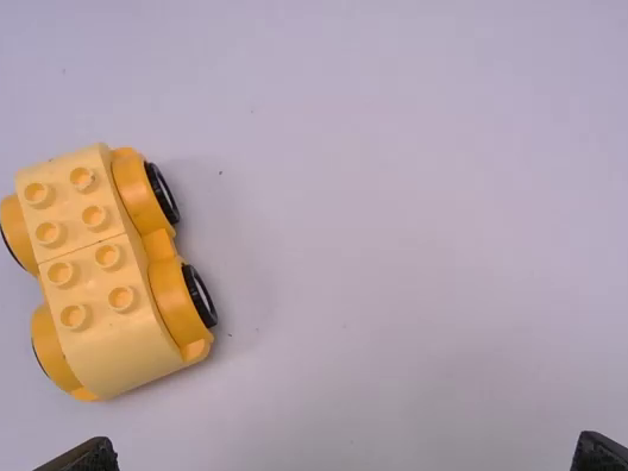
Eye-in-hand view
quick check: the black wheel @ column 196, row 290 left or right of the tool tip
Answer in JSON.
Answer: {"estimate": "left"}
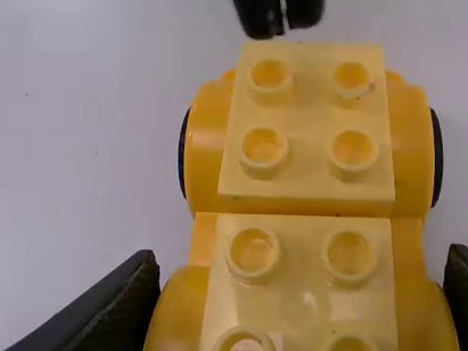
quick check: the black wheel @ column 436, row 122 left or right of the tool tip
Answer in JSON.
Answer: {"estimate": "right"}
